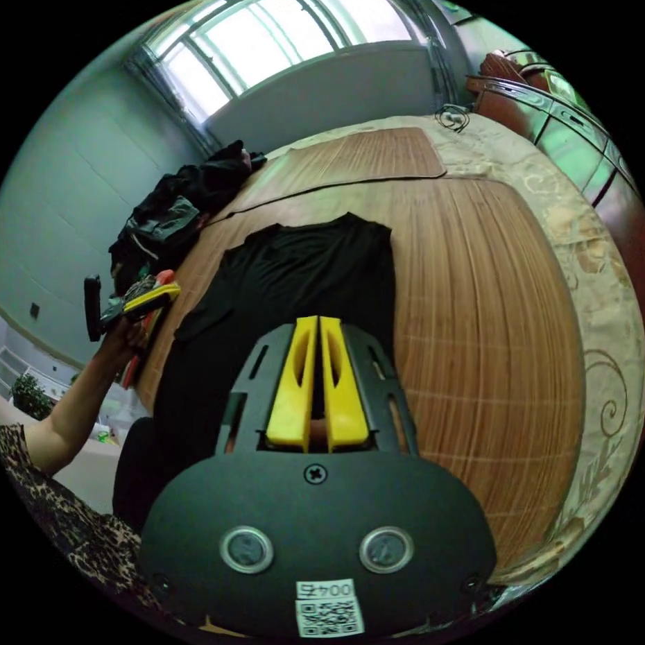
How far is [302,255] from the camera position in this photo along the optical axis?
39.4 centimetres

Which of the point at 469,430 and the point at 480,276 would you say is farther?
the point at 480,276

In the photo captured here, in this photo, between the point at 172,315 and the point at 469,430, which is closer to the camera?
the point at 469,430

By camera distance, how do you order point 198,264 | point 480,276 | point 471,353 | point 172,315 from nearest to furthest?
1. point 471,353
2. point 480,276
3. point 172,315
4. point 198,264

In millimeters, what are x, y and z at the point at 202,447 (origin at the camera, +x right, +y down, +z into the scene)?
(-227, 234, 274)

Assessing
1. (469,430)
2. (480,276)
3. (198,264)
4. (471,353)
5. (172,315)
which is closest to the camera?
(469,430)

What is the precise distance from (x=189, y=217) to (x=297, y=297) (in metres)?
0.828

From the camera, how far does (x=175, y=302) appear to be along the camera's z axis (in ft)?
1.852

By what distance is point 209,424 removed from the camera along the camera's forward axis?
0.955 feet

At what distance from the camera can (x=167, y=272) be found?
0.567 m

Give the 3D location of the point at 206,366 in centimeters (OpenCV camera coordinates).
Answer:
(-24.7, 9.2, 35.9)

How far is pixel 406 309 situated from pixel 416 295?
0.030 metres

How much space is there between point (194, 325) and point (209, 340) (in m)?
0.100

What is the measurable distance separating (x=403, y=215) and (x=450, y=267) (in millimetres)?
167

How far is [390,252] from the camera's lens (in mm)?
306

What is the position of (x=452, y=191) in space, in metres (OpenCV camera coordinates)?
(0.310, -0.313, 0.336)

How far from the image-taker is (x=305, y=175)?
0.615 m

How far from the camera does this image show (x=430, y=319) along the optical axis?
24.8cm

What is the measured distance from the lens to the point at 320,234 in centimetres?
40.9

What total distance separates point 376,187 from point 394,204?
0.102 meters

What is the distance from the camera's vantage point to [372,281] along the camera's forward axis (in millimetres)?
299

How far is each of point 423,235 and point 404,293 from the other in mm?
140

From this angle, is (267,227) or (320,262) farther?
(267,227)
